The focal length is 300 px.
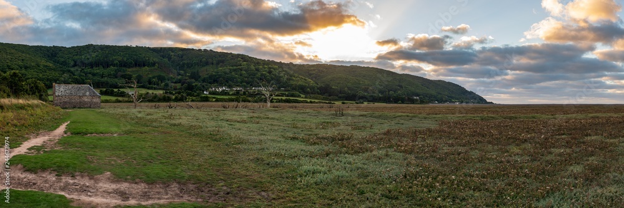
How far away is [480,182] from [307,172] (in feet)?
24.2

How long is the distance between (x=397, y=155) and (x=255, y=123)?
25.5 m

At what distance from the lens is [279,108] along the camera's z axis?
76938 mm

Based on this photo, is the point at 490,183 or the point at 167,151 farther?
the point at 167,151

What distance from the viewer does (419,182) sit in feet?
40.2

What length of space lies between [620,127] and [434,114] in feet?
96.2

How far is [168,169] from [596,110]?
310ft

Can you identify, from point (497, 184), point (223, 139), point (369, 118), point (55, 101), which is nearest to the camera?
point (497, 184)

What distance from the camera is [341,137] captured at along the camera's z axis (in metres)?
25.6

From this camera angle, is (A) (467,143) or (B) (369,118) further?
(B) (369,118)

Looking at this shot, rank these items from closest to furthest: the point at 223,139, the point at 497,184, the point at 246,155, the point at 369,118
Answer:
the point at 497,184 → the point at 246,155 → the point at 223,139 → the point at 369,118

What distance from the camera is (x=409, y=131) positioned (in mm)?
29859

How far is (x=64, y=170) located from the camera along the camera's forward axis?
507 inches

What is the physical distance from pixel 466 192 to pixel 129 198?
12.2m

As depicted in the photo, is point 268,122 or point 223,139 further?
point 268,122

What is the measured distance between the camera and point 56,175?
12.2 m

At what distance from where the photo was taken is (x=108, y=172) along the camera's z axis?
13.2m

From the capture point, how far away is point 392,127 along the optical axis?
3506 cm

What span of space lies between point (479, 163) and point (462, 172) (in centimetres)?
285

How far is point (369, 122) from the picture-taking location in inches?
1662

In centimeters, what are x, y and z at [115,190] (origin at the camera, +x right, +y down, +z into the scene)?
(-740, 324, 1118)

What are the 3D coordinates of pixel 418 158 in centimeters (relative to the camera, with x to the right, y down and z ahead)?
(626, 319, 1750)

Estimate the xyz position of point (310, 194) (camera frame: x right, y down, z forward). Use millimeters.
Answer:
(-60, 3454, 11352)
